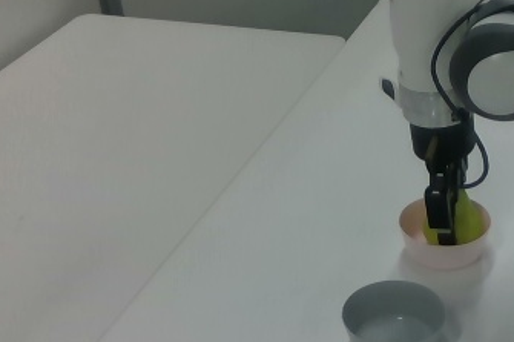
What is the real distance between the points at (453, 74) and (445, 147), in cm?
15.7
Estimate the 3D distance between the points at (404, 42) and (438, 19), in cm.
4.7
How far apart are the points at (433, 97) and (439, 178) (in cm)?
11.4
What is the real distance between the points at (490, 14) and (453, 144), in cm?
18.6
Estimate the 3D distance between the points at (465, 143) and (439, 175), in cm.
4.9
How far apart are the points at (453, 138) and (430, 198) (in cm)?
7.3
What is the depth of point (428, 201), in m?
1.078
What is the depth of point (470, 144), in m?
1.076
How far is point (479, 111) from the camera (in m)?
0.917
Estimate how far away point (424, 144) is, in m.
1.070
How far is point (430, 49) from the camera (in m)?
0.975
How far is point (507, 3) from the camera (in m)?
0.919
